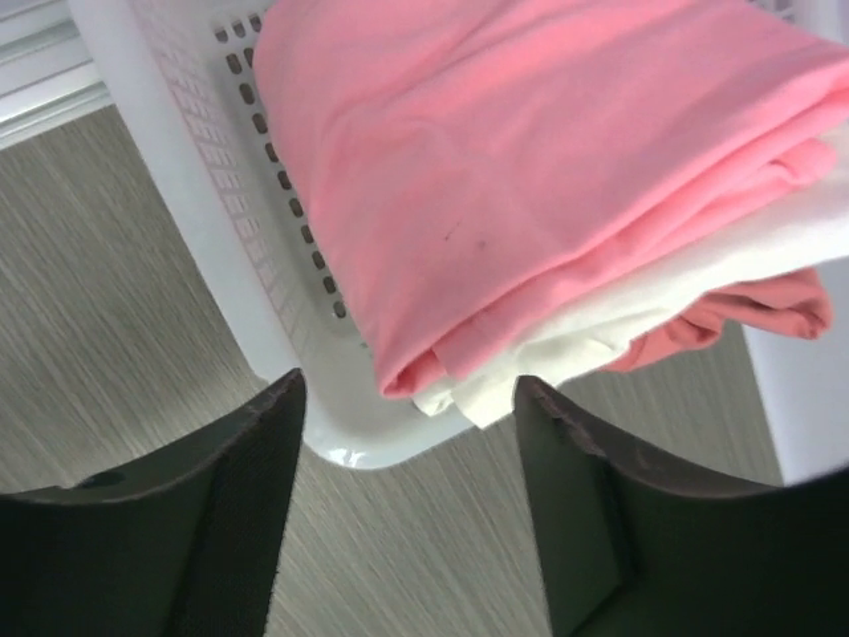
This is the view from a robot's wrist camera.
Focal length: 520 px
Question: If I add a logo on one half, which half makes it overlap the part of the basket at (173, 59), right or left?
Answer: left

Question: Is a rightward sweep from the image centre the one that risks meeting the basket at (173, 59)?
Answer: no

